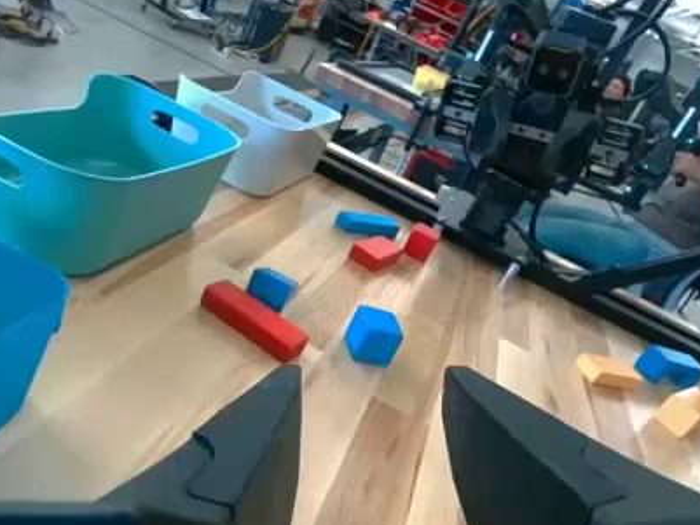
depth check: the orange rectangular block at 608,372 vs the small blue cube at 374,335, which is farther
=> I'd go with the orange rectangular block.
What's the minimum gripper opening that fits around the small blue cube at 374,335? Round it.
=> Probably around 0.04 m.
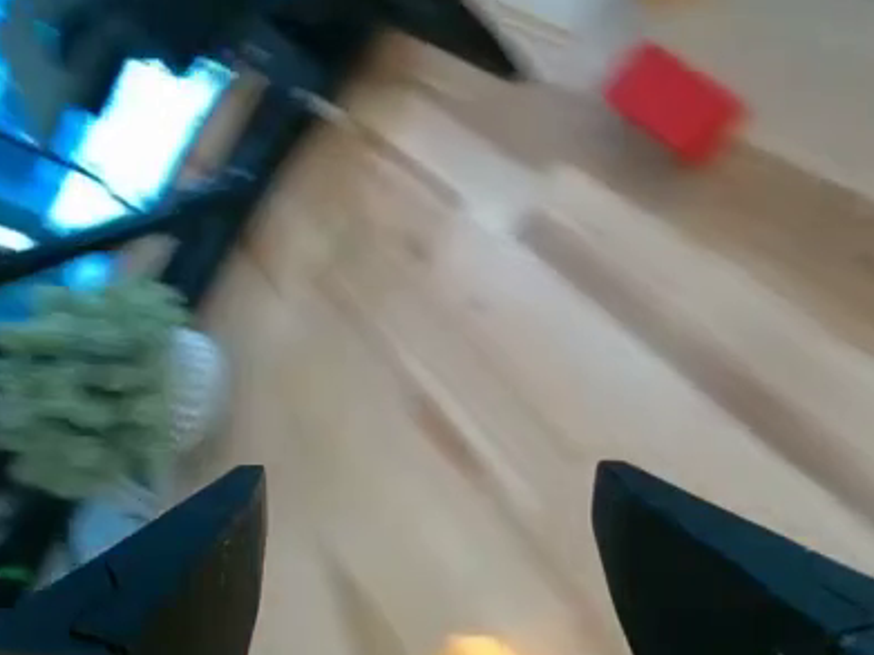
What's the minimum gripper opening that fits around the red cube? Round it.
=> Probably around 0.03 m.
